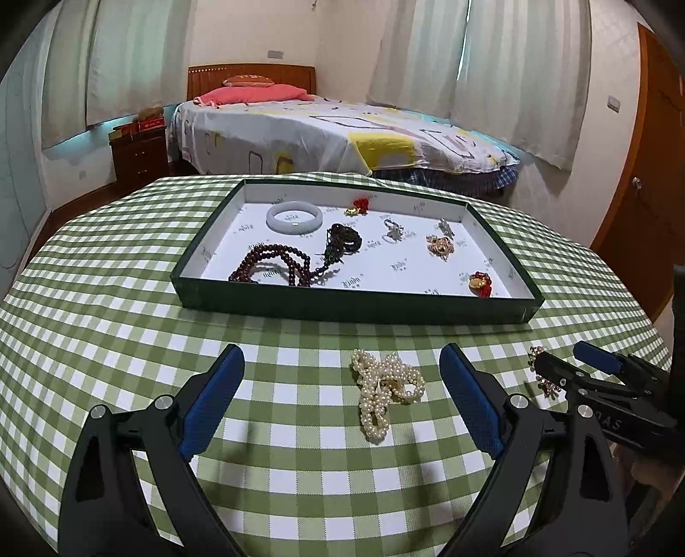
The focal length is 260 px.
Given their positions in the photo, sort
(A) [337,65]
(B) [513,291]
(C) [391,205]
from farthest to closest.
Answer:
(A) [337,65]
(C) [391,205]
(B) [513,291]

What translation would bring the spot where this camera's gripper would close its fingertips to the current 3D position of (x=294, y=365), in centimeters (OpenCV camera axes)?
(-3.2, 2.5, 3.9)

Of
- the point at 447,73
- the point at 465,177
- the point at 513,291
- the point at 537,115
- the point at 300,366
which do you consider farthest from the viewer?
the point at 447,73

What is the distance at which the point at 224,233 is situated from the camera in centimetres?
27.5

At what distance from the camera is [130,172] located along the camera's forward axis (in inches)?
52.85

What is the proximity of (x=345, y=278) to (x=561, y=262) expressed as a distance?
0.402 metres

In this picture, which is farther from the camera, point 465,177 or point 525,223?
point 465,177

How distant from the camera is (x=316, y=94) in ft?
7.684

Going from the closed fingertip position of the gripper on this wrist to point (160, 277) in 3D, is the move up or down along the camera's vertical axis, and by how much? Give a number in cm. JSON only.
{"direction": "up", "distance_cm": 3.4}

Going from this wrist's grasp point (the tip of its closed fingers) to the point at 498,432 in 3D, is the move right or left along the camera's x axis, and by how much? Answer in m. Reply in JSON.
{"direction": "right", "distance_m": 0.048}

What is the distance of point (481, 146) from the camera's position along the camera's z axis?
3.752ft

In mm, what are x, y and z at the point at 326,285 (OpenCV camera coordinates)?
(-14, 7, 232)

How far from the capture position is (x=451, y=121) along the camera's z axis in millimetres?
1507

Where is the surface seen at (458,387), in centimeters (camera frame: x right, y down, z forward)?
(4.6, 4.4, 9.2)

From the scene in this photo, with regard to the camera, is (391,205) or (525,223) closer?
(391,205)

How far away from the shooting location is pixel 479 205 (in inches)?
20.69

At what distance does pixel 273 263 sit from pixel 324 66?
2.849 metres

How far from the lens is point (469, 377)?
0.284ft

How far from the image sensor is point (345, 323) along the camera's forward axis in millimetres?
202

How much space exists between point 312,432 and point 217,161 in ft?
3.993

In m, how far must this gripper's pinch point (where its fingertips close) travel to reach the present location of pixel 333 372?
0.048

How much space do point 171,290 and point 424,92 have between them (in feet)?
6.514

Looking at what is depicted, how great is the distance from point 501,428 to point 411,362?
12.0cm

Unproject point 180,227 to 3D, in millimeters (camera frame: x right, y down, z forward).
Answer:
(-205, -62, 284)

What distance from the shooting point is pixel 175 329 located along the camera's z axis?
0.173m

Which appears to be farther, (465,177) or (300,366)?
(465,177)

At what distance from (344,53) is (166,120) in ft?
5.700
